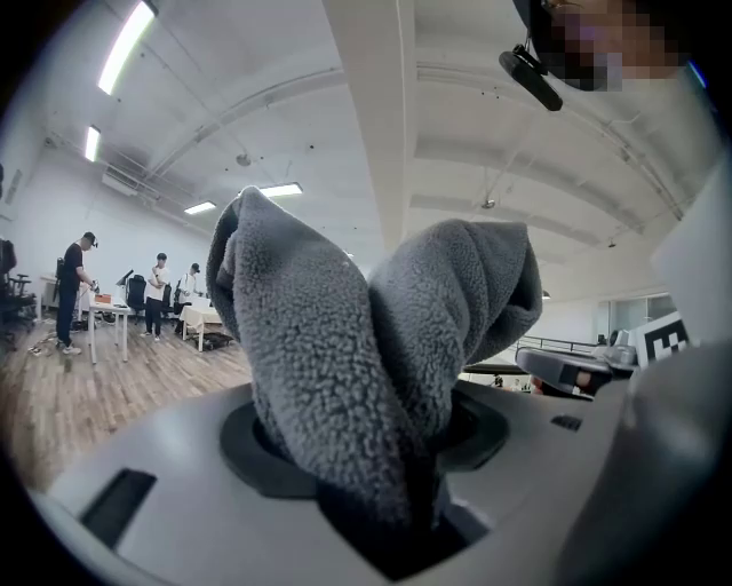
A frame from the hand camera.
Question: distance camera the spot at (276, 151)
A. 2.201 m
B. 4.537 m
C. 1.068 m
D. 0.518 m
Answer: A

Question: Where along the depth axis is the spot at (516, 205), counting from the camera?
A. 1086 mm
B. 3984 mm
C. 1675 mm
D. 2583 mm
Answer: D

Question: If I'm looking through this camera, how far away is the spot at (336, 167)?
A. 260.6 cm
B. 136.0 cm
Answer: A

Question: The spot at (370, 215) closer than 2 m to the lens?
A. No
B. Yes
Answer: A

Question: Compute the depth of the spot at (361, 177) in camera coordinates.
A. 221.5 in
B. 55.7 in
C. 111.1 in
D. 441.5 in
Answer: C

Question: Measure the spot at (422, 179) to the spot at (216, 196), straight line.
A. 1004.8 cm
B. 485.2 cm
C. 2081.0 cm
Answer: B

